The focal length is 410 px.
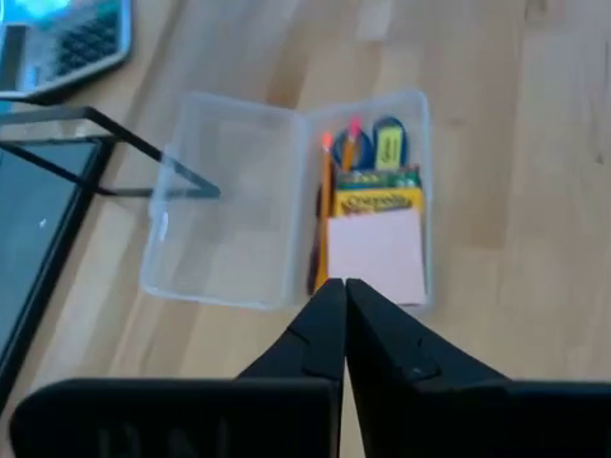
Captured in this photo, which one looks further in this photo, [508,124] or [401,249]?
[508,124]

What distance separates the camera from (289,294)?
1.314ft

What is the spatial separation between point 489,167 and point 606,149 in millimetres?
90

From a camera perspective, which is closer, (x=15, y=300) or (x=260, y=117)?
(x=260, y=117)

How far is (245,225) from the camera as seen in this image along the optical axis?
1.503 ft

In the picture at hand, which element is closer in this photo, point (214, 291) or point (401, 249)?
point (401, 249)

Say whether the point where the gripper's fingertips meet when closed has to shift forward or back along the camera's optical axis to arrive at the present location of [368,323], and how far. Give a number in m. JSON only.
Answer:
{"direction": "back", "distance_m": 0.030}

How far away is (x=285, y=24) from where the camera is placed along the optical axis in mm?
569

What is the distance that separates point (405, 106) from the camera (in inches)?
16.73

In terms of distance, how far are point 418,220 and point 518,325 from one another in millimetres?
110

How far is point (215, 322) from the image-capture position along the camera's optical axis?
424mm

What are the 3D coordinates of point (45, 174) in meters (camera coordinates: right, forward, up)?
(-0.408, 0.640, 0.085)

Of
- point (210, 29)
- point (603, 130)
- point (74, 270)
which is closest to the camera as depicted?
point (603, 130)

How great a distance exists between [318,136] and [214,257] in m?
0.18

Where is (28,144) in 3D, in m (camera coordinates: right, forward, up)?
(-0.277, 0.409, 0.085)

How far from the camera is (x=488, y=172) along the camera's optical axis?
0.37 metres

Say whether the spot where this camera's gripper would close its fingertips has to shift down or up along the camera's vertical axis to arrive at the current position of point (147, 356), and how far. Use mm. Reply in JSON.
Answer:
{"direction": "down", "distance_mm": 118}

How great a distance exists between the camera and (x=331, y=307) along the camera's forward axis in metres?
0.09

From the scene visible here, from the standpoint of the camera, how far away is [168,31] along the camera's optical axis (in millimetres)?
405

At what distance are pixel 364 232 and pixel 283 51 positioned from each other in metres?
0.32

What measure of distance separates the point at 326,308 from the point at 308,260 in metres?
0.32

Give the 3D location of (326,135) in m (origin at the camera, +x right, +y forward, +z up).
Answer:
(0.023, 0.446, 0.101)

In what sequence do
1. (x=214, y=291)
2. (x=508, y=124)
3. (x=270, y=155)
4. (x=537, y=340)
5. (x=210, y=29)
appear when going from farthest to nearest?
(x=210, y=29), (x=270, y=155), (x=214, y=291), (x=508, y=124), (x=537, y=340)

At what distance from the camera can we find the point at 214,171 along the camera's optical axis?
511 mm

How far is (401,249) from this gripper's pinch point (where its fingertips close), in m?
0.23

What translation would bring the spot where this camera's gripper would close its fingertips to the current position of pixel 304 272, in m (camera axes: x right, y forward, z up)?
(-0.010, 0.294, -0.023)

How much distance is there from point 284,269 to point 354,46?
0.29 meters
